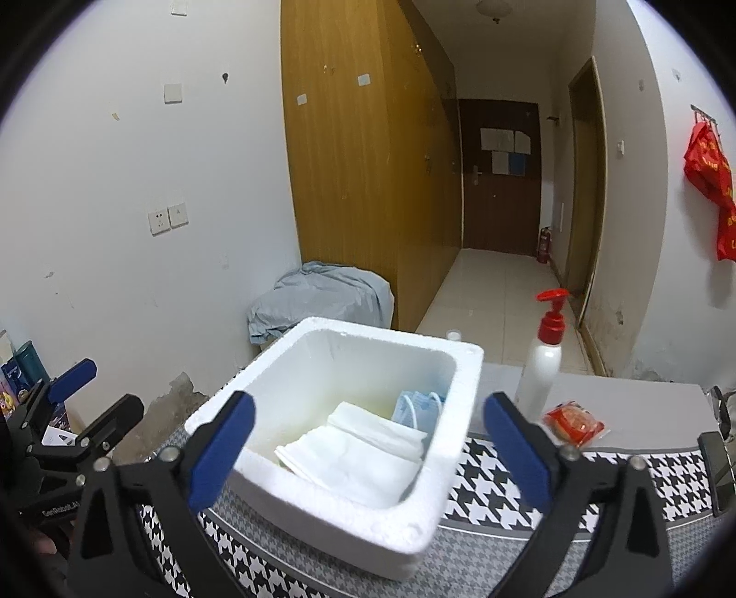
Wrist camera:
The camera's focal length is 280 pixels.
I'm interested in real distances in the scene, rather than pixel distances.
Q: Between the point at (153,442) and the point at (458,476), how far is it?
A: 1201mm
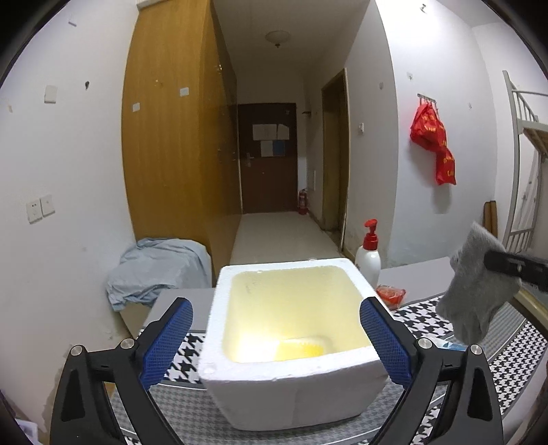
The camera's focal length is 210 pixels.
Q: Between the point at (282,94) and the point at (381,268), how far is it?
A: 3293mm
